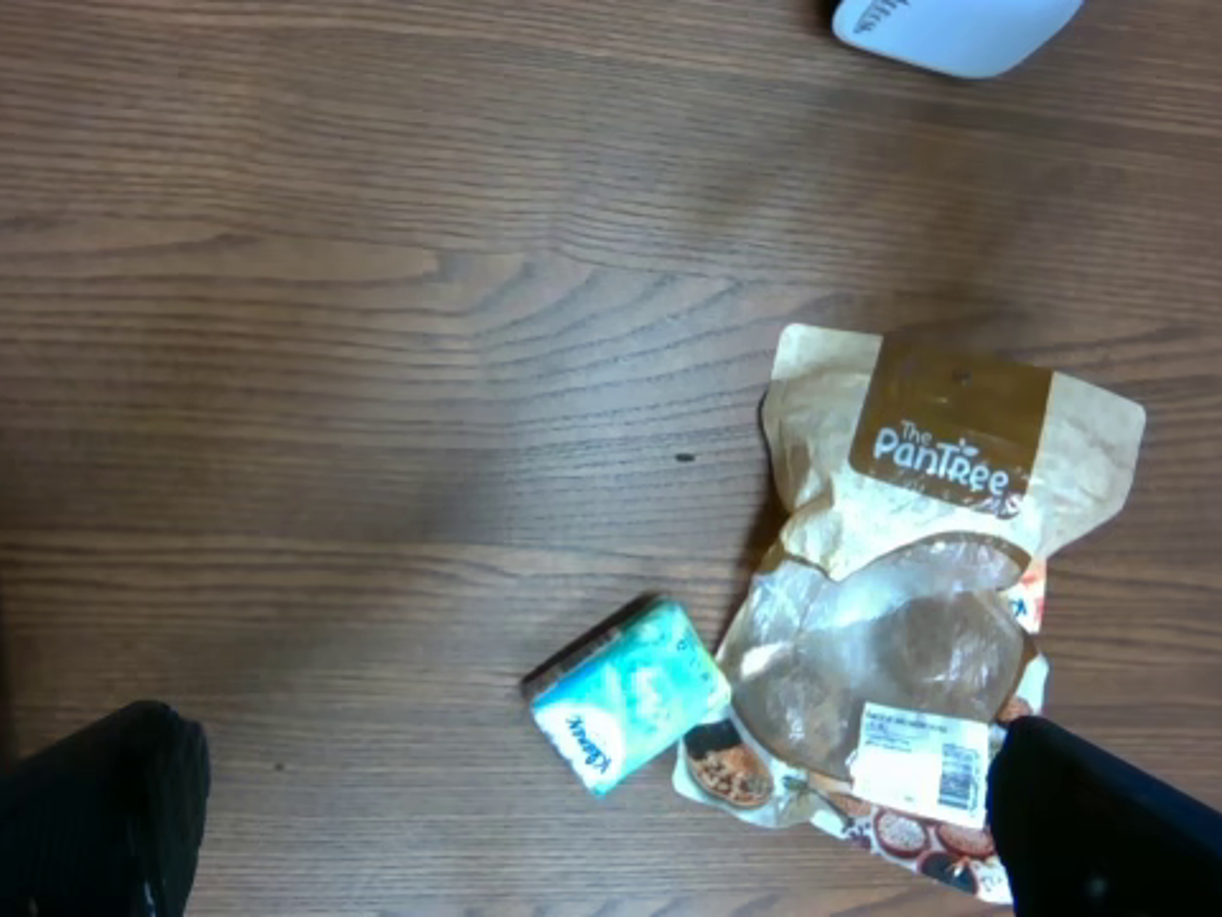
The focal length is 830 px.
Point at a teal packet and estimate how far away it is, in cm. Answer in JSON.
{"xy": [632, 686], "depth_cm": 34.2}
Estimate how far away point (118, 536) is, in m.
0.331
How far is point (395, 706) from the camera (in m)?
0.354
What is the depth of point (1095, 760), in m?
0.079
